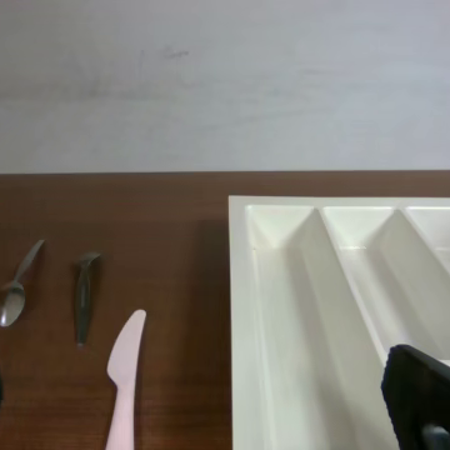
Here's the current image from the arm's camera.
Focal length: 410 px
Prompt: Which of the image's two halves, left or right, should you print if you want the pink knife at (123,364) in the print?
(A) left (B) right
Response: A

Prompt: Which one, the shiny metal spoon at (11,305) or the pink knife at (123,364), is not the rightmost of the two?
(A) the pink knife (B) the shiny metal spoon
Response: B

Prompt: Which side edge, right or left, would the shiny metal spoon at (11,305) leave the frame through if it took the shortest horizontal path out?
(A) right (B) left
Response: B

